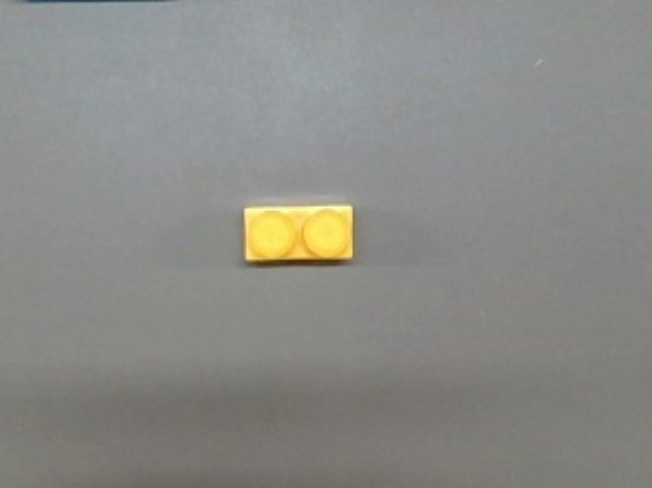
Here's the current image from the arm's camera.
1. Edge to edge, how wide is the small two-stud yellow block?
3.1 centimetres
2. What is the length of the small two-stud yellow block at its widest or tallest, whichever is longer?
6.1 centimetres
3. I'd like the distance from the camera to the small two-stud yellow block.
49.7 centimetres
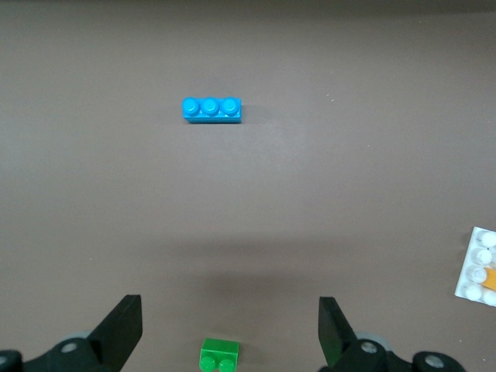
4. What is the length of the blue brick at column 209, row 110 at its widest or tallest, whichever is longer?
9.3 centimetres
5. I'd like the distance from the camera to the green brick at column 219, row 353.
50.2 centimetres
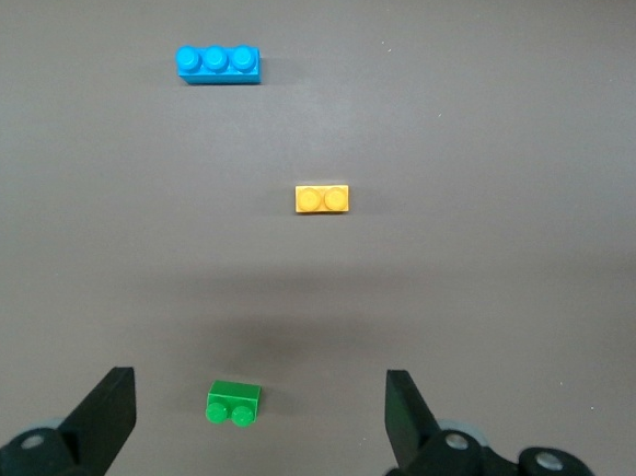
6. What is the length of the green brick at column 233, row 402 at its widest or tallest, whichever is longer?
6.4 centimetres
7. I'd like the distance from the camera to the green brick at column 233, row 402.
52.4 centimetres
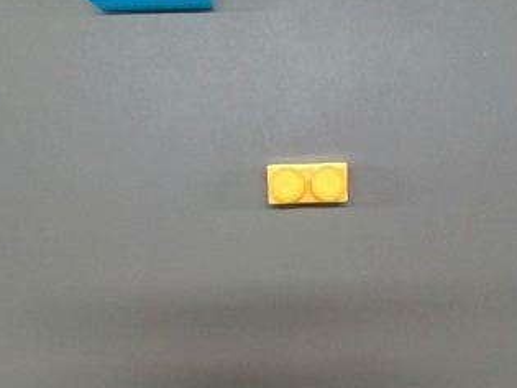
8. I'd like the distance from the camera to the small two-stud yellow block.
49.6 centimetres
